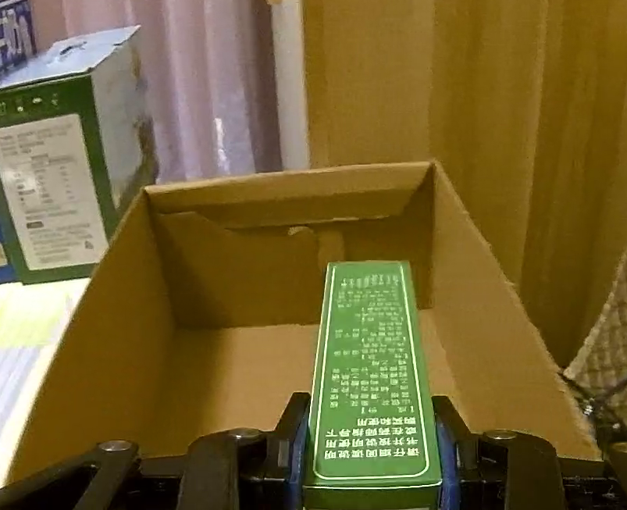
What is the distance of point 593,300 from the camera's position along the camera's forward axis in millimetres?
895

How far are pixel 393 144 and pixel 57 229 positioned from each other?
409mm

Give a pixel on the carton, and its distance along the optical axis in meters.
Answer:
[373, 386], 0.125 meters

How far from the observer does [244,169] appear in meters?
1.530

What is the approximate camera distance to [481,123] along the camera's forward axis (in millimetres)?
714

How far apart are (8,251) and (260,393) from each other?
1.038 ft

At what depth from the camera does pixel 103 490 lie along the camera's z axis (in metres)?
0.075

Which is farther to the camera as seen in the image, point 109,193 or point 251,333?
point 109,193

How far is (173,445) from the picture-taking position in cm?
36.7

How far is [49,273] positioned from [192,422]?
266 millimetres

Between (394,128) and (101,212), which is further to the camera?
(394,128)

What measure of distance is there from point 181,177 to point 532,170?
1022 millimetres

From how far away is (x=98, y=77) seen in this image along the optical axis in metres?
0.487

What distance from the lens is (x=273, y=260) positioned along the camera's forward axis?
1.430ft

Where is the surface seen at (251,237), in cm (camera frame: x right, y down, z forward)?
(-4.5, -1.3, 42.5)

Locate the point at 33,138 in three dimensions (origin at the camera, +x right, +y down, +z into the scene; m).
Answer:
(-0.255, -0.105, 0.480)

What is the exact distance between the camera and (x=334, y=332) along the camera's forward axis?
0.468 feet

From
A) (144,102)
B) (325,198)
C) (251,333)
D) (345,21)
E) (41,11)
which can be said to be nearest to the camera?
(325,198)
